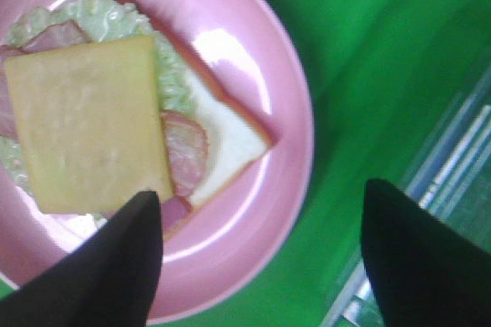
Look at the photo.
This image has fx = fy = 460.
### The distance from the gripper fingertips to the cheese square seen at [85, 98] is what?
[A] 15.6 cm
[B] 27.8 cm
[A]

